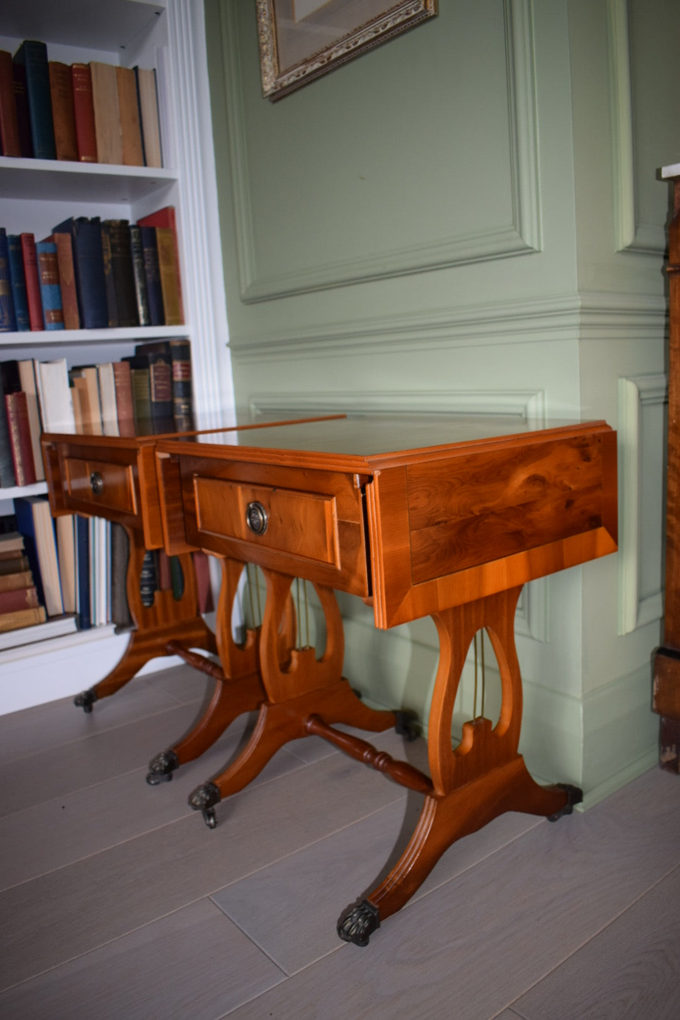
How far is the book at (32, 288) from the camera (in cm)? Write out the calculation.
Endpoints: (26, 232), (37, 330)
True span ≈ 25.0 cm
Apparent span = √((37 - 26)² + (330 - 232)²) = 99 px
Focal length ≈ 800 px
Depth = focal length × true span / apparent span = 800 × 25.0 / 99 = 202.0 cm
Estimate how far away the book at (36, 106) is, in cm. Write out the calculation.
Endpoints: (28, 40), (42, 159)
True span ≈ 29.6 cm
Apparent span = √((42 - 28)² + (159 - 40)²) = 120 px
Depth = focal length × true span / apparent span = 800 × 29.6 / 120 = 197.3 cm
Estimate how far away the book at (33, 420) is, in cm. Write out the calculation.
Endpoints: (25, 360), (39, 481)
True span ≈ 31.0 cm
Apparent span = √((39 - 25)² + (481 - 360)²) = 122 px
Depth = focal length × true span / apparent span = 800 × 31.0 / 122 = 203.3 cm
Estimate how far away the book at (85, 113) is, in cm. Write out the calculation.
Endpoints: (80, 63), (88, 162)
True span ≈ 25.6 cm
Apparent span = √((88 - 80)² + (162 - 63)²) = 99 px
Depth = focal length × true span / apparent span = 800 × 25.6 / 99 = 206.9 cm
